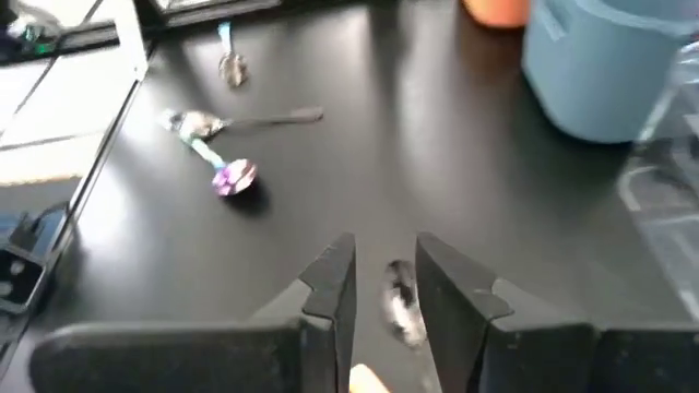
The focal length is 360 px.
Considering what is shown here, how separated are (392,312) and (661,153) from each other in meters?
0.267

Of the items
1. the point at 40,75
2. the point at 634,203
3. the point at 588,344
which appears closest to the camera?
the point at 588,344

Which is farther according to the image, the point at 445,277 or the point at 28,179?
the point at 28,179

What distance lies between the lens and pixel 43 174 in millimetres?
407

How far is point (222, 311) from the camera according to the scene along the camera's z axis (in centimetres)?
27.2

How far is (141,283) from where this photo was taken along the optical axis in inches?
11.73

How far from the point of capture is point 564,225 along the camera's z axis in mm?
273

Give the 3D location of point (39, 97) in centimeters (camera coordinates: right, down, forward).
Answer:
(-45.2, -14.6, 51.7)

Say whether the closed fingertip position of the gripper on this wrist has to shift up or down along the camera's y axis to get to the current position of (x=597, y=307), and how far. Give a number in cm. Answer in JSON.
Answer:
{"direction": "down", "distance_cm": 5.5}

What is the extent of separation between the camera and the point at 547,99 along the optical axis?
32.5 cm

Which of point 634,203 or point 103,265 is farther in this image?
point 103,265

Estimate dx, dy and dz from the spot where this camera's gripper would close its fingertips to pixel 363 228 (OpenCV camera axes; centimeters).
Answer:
(0.2, 0.8, 18.9)

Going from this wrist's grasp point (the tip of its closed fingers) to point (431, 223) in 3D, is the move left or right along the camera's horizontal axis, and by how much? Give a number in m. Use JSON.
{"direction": "right", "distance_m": 0.058}

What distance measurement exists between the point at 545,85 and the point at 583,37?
0.065m

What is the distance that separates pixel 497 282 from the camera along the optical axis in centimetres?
7.3

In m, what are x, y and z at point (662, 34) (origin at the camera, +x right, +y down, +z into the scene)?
(0.200, -0.104, 0.225)

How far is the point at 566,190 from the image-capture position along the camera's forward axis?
29.2 cm

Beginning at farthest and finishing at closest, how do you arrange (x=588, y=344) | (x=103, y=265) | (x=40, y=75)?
(x=40, y=75)
(x=103, y=265)
(x=588, y=344)

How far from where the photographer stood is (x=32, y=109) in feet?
1.636

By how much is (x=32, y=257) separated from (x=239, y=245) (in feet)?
0.571

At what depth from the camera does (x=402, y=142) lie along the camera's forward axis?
35.3 cm

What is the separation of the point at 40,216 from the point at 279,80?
28.9 cm

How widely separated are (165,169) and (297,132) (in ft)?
0.482

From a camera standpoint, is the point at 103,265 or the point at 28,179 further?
the point at 28,179

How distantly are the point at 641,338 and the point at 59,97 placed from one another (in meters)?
0.670

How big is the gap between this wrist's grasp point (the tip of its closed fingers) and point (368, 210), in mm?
200

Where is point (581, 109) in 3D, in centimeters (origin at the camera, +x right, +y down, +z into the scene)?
(19.5, -7.3, 29.5)
